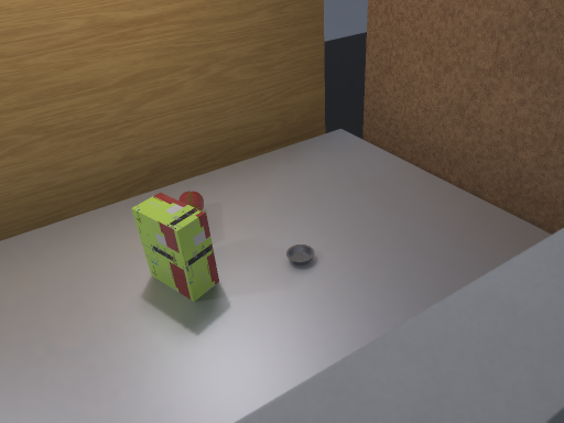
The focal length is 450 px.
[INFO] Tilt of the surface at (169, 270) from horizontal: 90 deg
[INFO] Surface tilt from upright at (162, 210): 90 deg
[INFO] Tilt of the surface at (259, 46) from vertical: 0 deg
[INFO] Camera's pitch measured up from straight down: 56 deg
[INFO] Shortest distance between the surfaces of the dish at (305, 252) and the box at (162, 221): 12.7cm
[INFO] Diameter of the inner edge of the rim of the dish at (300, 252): 4.3cm
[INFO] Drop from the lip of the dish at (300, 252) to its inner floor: 1.1cm
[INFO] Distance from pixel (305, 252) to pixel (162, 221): 27.4cm
